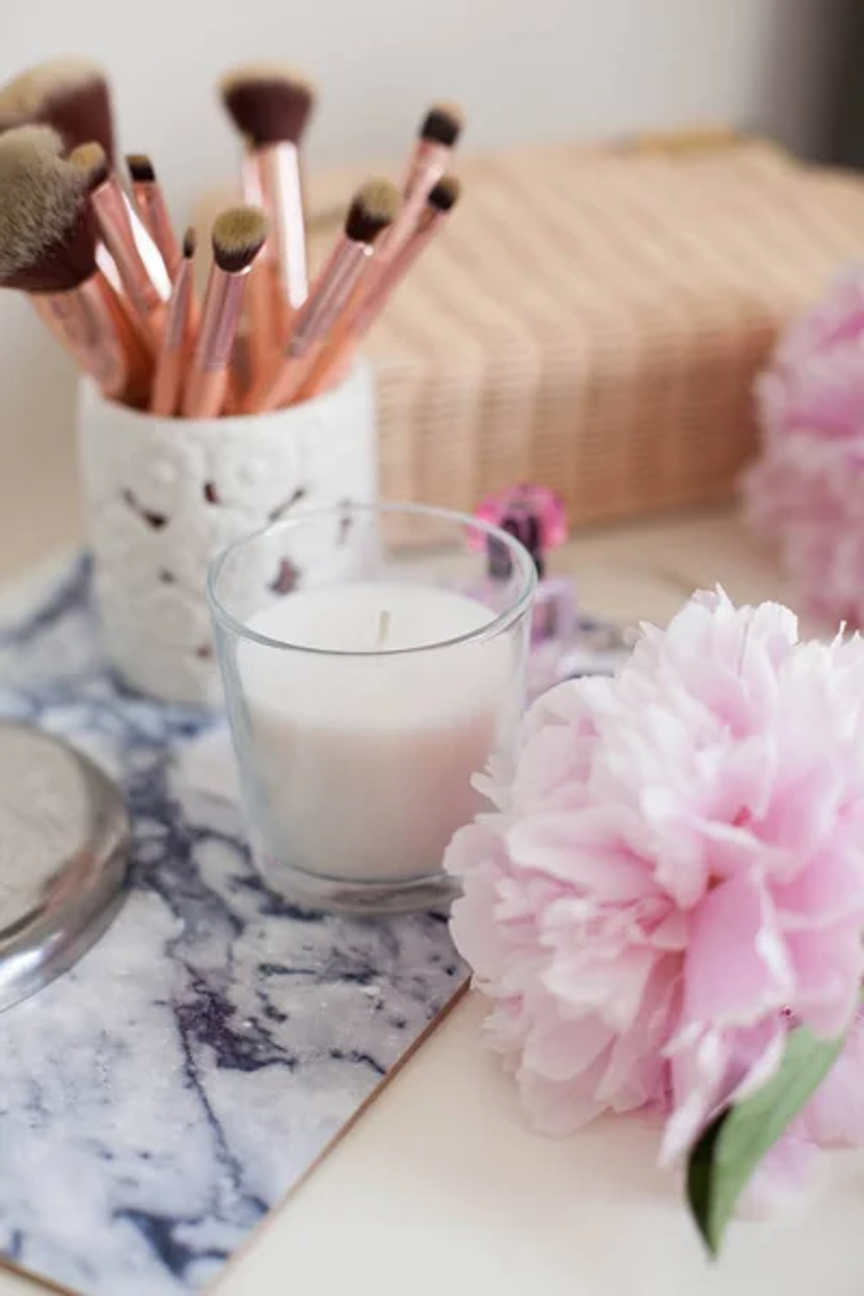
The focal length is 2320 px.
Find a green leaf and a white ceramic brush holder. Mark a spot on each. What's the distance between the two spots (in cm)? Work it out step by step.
Green leaf: pixel (752, 1132), depth ≈ 51.2 cm
White ceramic brush holder: pixel (204, 510), depth ≈ 67.4 cm
Difference across the image ≈ 20.1 cm
Depth difference = 67.4 − 51.2 = 16.2 cm
Total distance = √(difference across the image² + depth difference²) = √(20.1² + 16.2²) = 25.8 cm
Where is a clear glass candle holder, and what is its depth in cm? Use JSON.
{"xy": [366, 694], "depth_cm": 59.2}
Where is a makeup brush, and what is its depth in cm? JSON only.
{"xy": [275, 193], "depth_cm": 68.1}
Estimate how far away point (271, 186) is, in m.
0.681
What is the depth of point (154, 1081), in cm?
56.3
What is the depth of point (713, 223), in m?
0.879
